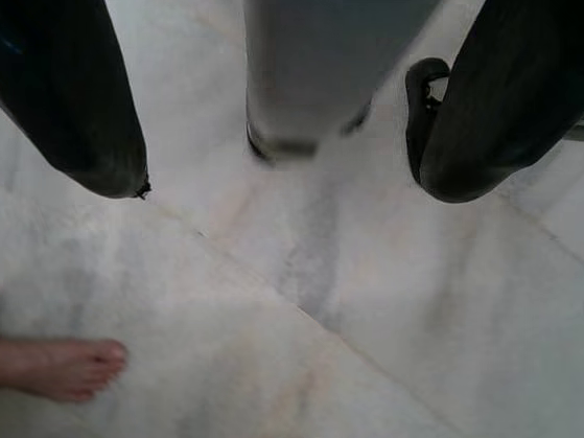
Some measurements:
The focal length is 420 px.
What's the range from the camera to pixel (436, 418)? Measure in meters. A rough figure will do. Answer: about 0.60 m
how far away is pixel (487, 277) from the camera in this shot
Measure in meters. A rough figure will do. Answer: about 0.62 m
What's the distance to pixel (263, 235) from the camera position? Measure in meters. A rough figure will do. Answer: about 0.60 m
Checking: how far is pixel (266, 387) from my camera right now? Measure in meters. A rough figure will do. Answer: about 0.59 m
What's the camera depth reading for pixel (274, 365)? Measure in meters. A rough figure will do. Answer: about 0.59 m
